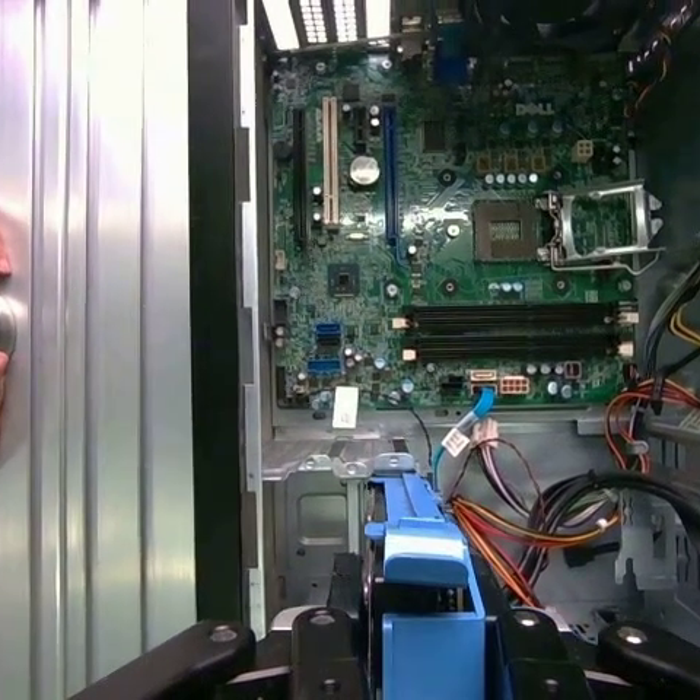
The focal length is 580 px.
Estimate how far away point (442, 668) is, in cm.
11.5
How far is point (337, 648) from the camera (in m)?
0.10
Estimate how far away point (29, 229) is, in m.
0.41
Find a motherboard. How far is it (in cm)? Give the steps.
Position in the image: (429, 285)
Opposite edges: (452, 63), (452, 406)
Apparent size = 406 - 63 = 343 px
True size ≈ 22.9 cm
Depth = focal length * true size / apparent size = 580 * 22.9 / 343 = 38.7 cm
